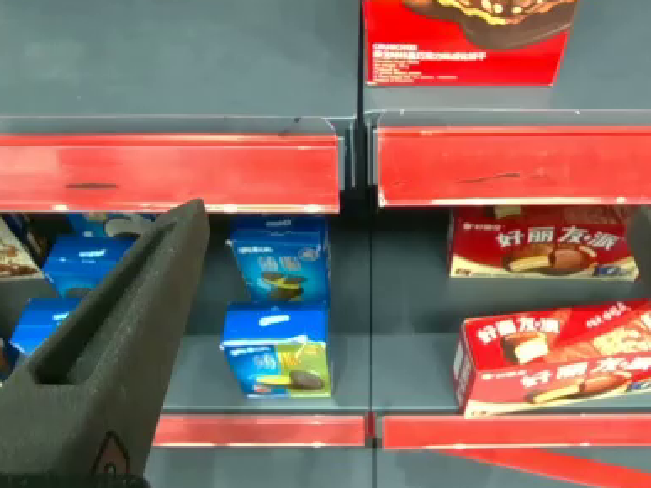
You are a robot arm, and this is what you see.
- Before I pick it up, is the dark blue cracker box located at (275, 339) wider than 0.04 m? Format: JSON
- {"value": true}
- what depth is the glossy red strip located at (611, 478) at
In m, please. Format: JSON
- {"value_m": 0.850}
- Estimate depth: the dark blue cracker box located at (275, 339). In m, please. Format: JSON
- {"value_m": 0.466}
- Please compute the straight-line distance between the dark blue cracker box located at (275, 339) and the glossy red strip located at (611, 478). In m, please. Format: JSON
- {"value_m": 0.661}
